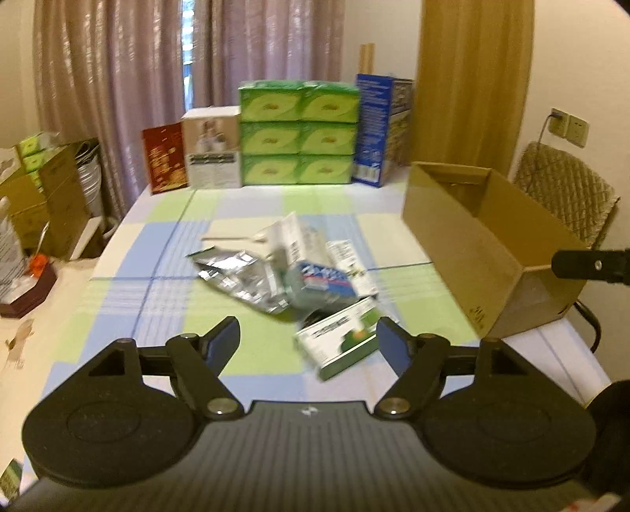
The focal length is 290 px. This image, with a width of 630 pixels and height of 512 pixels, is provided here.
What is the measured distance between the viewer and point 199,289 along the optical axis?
0.41 metres

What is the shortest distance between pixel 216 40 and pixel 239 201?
43.82 inches

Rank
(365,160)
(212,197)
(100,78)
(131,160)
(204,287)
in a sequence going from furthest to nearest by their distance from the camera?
1. (131,160)
2. (100,78)
3. (365,160)
4. (212,197)
5. (204,287)

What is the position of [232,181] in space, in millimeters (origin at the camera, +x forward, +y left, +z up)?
(667, 183, 165)

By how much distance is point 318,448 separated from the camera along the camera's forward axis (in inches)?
1.90

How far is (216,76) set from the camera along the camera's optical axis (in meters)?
1.24

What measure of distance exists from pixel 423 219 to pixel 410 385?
476mm

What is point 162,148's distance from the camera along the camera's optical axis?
58.0 centimetres

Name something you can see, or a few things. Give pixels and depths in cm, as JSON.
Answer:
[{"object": "checked tablecloth", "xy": [165, 284], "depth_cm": 40.9}]

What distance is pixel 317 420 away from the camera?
0.06 metres

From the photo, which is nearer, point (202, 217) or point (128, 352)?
point (128, 352)

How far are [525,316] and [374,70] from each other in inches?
39.94

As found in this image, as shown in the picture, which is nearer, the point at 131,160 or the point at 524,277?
the point at 524,277

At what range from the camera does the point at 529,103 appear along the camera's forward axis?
76.1 centimetres

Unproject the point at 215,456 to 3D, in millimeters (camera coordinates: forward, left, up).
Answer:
(44, 18, -39)

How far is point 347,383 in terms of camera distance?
0.30 meters

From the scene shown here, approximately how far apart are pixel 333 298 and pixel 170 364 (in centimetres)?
27.0

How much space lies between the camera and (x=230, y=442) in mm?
48
